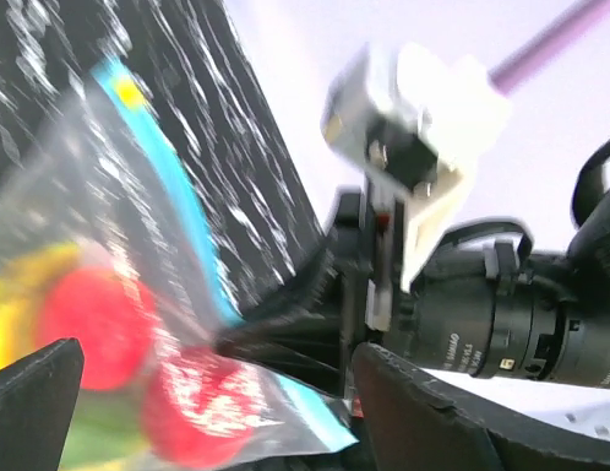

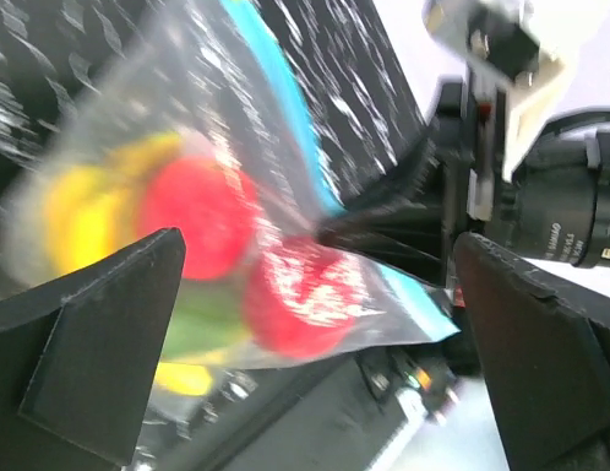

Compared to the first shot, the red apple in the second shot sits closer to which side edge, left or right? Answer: right
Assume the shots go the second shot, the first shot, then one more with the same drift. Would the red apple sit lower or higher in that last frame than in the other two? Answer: lower
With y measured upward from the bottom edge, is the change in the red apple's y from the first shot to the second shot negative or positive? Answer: positive
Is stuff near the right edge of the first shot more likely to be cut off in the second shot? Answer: yes
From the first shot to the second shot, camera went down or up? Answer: down
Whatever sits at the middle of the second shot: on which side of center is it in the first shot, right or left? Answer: left
